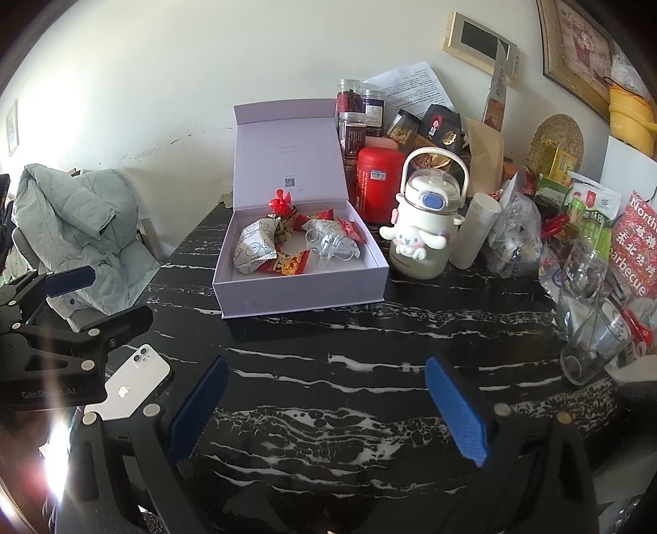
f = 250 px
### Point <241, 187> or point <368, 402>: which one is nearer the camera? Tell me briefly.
Point <368, 402> sits closer.

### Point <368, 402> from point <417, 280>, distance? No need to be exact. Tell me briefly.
Roughly 22 centimeters.

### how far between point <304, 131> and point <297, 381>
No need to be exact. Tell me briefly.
Looks like 49 centimeters.

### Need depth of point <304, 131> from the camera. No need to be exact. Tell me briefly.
It's about 48 centimeters away.

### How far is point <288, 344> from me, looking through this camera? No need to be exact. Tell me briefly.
29 centimeters or so.

